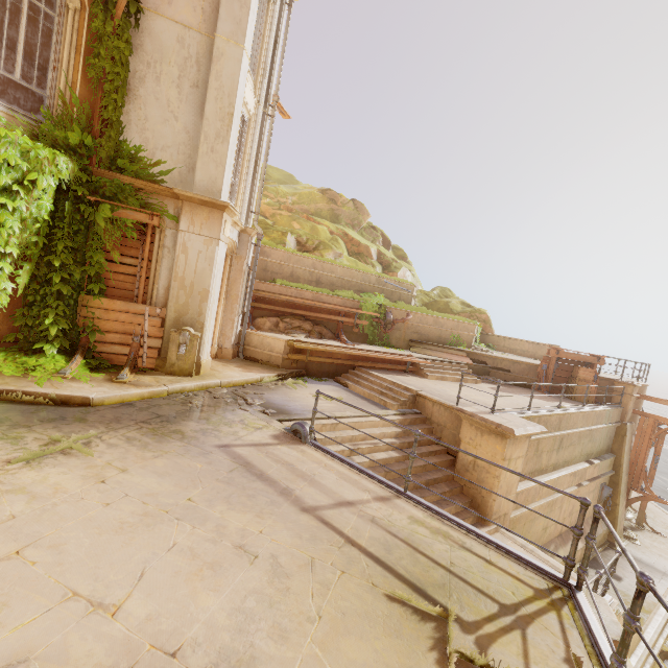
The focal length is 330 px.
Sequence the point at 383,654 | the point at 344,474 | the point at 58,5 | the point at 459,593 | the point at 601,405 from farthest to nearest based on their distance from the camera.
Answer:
the point at 601,405 > the point at 58,5 > the point at 344,474 > the point at 459,593 > the point at 383,654

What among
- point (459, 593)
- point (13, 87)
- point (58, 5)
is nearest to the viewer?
point (459, 593)

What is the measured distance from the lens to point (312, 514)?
4.19 meters

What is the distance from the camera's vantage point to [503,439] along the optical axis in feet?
25.2

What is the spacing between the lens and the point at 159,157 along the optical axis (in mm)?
8188

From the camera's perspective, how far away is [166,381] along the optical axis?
25.8 ft

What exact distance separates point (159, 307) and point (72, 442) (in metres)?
4.28

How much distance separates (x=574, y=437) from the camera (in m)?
11.9

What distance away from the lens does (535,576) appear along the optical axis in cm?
380

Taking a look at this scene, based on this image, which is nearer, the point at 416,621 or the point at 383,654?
the point at 383,654

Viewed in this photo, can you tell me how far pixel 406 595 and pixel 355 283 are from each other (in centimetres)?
1469

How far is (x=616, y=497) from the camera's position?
14438 mm

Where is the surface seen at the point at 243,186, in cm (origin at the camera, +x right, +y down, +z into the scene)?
(-294, -481, 1088)

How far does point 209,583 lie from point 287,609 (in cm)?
72

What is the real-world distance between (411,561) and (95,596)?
2.97 m

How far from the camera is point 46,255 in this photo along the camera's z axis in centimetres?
720

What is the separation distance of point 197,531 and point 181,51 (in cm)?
1023

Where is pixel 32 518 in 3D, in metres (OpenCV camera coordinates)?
(-2.98, 1.82, 3.30)

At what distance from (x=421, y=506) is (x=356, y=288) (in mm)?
13120

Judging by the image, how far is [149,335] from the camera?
8422mm

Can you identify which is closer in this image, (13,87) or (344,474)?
(344,474)

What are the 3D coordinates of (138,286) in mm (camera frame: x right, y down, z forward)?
(-4921, -1194, 8398)

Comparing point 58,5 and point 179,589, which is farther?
point 58,5
